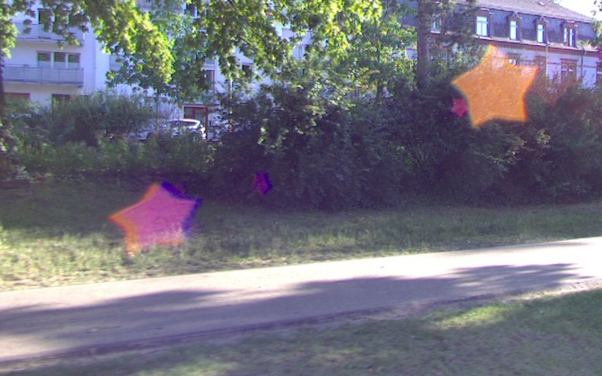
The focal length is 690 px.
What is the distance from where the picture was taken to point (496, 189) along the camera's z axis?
1108 cm

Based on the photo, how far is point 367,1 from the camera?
8759 millimetres

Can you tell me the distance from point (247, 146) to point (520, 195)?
4667 millimetres

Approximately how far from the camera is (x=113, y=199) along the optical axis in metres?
9.15

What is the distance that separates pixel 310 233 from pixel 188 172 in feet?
11.8

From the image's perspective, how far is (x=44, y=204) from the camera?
8.56 m

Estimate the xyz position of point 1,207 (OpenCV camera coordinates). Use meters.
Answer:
(-3.40, 0.19, 8.29)

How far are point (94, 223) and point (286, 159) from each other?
9.25 feet

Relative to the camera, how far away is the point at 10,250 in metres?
6.75

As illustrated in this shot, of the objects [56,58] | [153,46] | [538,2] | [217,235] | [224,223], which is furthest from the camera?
[538,2]

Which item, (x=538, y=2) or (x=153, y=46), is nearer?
(x=153, y=46)

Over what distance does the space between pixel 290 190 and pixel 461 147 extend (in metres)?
2.68

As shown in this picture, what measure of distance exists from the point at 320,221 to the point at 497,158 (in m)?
4.78

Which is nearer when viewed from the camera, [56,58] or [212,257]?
[212,257]

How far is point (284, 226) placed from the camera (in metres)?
8.19

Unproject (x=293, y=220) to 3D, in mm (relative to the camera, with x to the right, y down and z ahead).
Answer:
(-83, 375, 8471)

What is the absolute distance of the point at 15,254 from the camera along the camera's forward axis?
6.60m

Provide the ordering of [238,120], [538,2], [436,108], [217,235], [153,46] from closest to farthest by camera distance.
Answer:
[217,235] < [238,120] < [436,108] < [153,46] < [538,2]

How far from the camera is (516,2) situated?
67041mm

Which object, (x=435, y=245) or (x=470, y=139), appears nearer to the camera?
(x=435, y=245)

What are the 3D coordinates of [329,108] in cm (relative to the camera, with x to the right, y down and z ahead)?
(40, -106, 956)

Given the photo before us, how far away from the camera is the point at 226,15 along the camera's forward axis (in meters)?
12.6

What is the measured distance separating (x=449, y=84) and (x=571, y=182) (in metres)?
2.89
